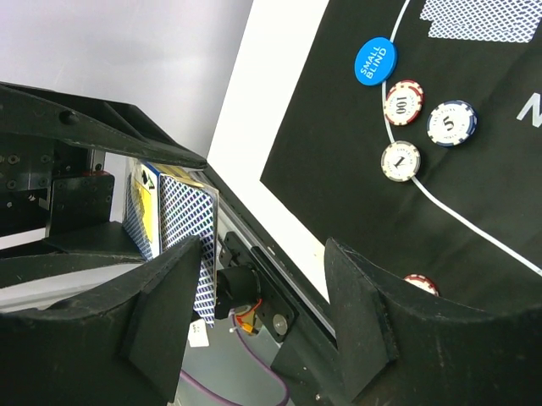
The blue disc at (375,63) is positioned to the gripper's right.
For the fingertips to be even with the blue disc at (375,63), the arm must advance 0.266 m.
